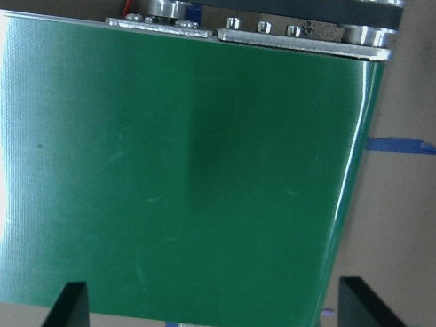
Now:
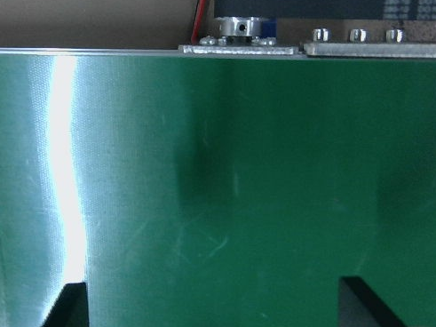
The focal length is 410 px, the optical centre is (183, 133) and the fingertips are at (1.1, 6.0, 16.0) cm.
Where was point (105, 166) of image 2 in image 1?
[31, 123]
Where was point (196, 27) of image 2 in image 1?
[128, 5]
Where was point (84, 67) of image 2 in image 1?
[15, 27]
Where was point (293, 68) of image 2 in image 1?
[204, 49]
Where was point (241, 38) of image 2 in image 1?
[166, 19]
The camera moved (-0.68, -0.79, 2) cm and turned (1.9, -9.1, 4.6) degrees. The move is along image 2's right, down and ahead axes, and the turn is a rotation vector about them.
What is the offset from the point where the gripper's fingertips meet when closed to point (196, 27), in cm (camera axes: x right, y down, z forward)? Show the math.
Same point in image 1: (128, 5)
Lens distortion: small
Without the rotation = (128, 5) rotated by (-1.9, 9.1, -4.6) degrees = (184, 23)
Parallax in x = 184 - 196 = -12 px
Pixels from centre = 184 - 183 = 1 px
Depth = (focal length * move right - pixels from centre * move ahead) / parallax = (410 * (-0.68) - 1 * 2) / (-12) = (-278.8 - 2) / (-12) = -280.8 / (-12) = 23.4 cm
Right of the camera = (x - centre x) * depth / focal length = (196 - 183) * 23.4 / 410 = 0.7 cm
Down from the camera = (y - centre y) * depth / focal length = (27 - 133) * 23.4 / 410 = -6.0 cm
From the fingertips = (right, down, depth) - fingertips = (0.7, -6.0, 23.4) - (1.1, 6.0, 16.0) = (-0.4, -12.0, 7.4) cm
Is that point where the fingertips would close? no
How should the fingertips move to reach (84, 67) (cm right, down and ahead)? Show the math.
Same point in image 1: (15, 27)
Lens distortion: small
Without the rotation = (15, 27) rotated by (-1.9, 9.1, -4.6) degrees = (81, 57)
Parallax in y = 57 - 67 = -10 px
Pixels from centre = 57 - 133 = -76 px
Depth = (focal length * move down - pixels from centre * move ahead) / parallax = (410 * (-0.79) - (-76) * 2) / (-10) = (-323.9 - (-152)) / (-10) = -171.9 / (-10) = 17.2 cm
Right of the camera = (x - centre x) * depth / focal length = (84 - 183) * 17.2 / 410 = -4.2 cm
Down from the camera = (y - centre y) * depth / focal length = (67 - 133) * 17.2 / 410 = -2.8 cm
From the fingertips = (right, down, depth) - fingertips = (-4.2, -2.8, 17.2) - (1.1, 6.0, 16.0) = (-5.3, -8.8, 1.2) cm
Is that point where the fingertips would close? no
